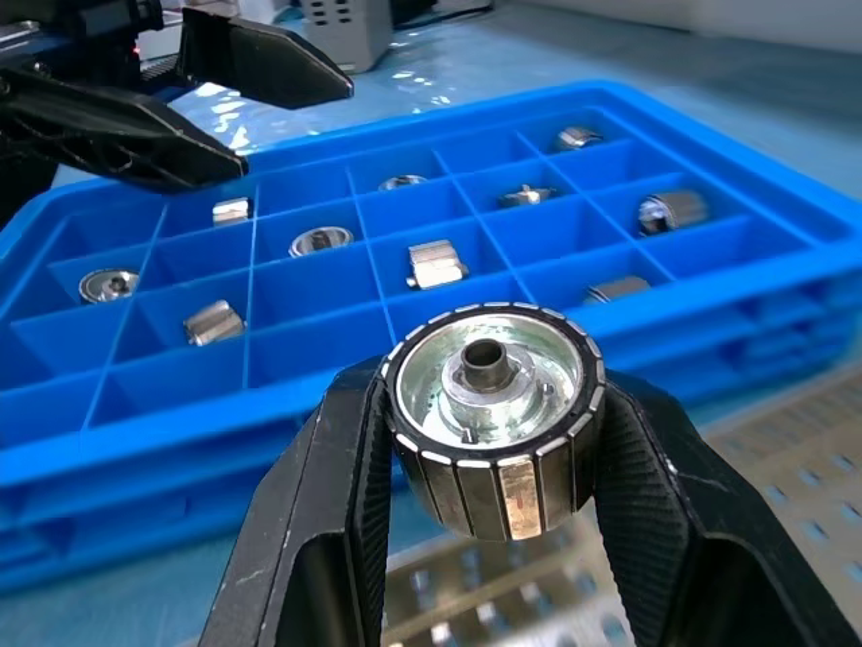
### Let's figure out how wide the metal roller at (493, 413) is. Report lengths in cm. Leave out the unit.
3.1

